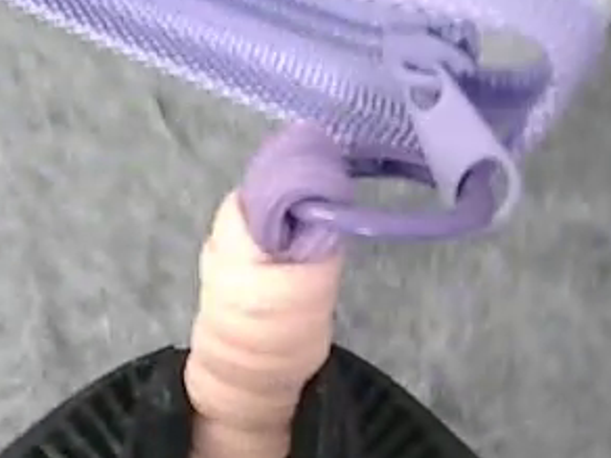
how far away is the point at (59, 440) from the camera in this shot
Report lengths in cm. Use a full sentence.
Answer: The camera sees the point at (59, 440) at a depth of 11 cm.
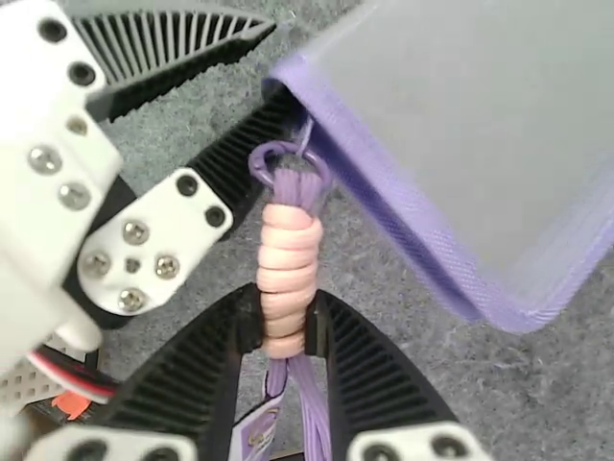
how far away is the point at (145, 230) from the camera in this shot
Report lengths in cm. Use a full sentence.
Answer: The camera sees the point at (145, 230) at a depth of 11 cm.
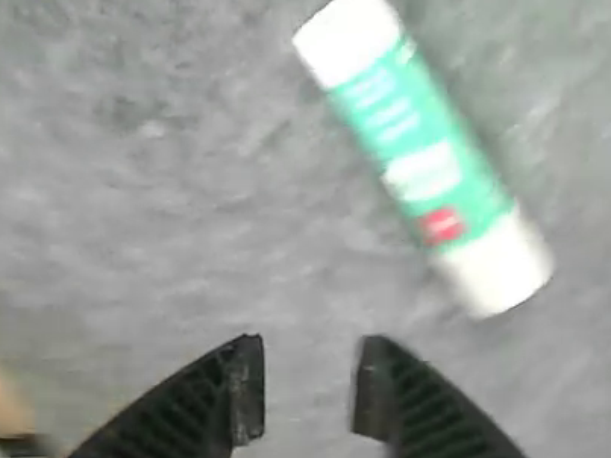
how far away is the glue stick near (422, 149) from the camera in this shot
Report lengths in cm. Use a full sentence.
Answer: The camera sees the glue stick near (422, 149) at a depth of 16 cm.
